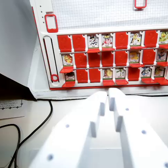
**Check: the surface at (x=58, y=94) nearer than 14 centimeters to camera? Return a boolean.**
false

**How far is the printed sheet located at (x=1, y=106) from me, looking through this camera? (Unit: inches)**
12.8 inches

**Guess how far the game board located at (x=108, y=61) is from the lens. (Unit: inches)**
10.9 inches

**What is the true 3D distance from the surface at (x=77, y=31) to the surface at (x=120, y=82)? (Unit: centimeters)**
15.4 centimeters

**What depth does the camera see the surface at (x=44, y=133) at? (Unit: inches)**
11.5 inches

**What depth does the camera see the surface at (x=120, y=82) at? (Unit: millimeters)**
288 millimeters

